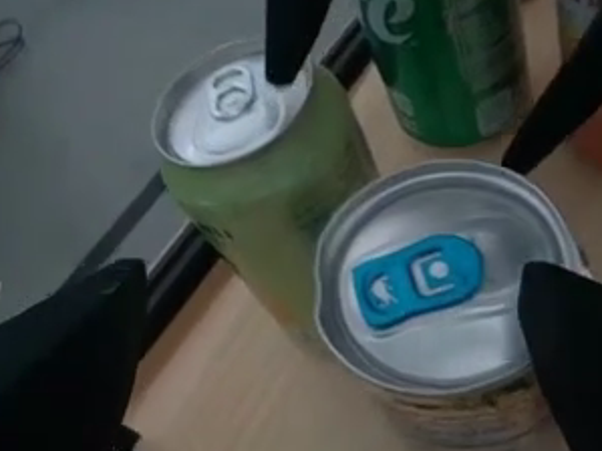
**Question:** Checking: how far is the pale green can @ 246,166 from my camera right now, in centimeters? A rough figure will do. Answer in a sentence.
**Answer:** The distance between the lens and the pale green can @ 246,166 is 19 cm.

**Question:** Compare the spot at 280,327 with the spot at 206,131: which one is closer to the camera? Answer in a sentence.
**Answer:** Of the two, the spot at 280,327 and the spot at 206,131, the one nearest the camera is the spot at 206,131.

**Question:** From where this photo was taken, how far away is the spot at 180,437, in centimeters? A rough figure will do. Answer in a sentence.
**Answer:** Seen from the camera, the spot at 180,437 lies at a depth of 28 cm.

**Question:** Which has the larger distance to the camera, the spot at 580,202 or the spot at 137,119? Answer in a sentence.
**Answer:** In terms of distance to the camera, between the spot at 580,202 and the spot at 137,119 the larger belongs to the spot at 137,119.

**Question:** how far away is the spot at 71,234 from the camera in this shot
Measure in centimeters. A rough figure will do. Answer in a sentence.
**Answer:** In camera coordinates, the spot at 71,234 has a depth of 168 cm.

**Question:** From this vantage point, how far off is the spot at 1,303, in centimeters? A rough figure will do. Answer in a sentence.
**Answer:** The distance between the lens and the spot at 1,303 is 162 cm.

